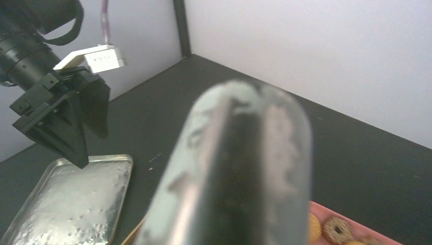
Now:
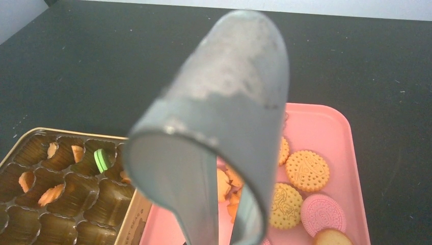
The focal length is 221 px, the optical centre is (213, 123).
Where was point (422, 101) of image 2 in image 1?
out of view
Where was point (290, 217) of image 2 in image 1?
out of view
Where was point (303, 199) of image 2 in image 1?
out of view
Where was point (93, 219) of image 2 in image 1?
out of view
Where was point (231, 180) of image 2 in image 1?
out of view
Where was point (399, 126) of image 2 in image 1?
out of view
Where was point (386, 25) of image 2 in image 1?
out of view
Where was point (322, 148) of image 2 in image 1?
out of view
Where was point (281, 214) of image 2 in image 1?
out of view
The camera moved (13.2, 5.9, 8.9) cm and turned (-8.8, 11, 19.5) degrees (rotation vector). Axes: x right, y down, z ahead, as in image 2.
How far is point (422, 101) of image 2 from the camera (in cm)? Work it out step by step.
Same point in image 1: out of view, so can't triangulate
Estimated depth ≈ 29.1 cm
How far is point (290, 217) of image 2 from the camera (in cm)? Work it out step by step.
Same point in image 1: out of view, so can't triangulate
Estimated depth ≈ 22.3 cm
